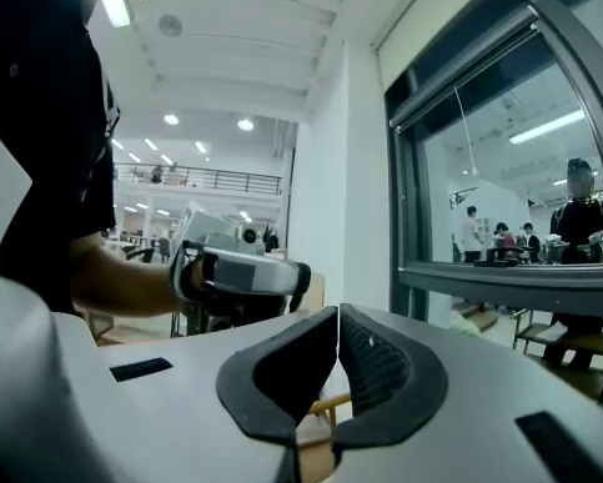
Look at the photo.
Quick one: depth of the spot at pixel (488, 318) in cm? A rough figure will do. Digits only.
197
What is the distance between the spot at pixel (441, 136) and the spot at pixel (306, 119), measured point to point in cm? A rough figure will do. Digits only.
163
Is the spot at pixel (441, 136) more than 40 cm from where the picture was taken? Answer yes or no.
yes
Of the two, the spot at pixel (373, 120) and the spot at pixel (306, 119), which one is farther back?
spot at pixel (306, 119)
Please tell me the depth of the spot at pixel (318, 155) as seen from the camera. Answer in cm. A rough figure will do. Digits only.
137
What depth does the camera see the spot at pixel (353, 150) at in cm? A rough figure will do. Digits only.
81
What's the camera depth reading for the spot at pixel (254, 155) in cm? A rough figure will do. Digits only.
652
